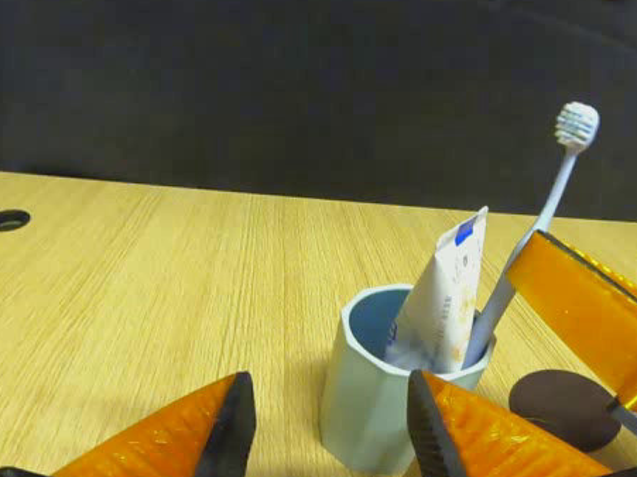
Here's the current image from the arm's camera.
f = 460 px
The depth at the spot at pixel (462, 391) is 13.1 cm.
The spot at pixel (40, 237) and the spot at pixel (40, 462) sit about 28.5 cm from each other.
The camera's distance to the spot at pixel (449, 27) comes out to 45.6 cm.
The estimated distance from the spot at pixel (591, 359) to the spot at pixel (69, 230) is 45.9 cm.
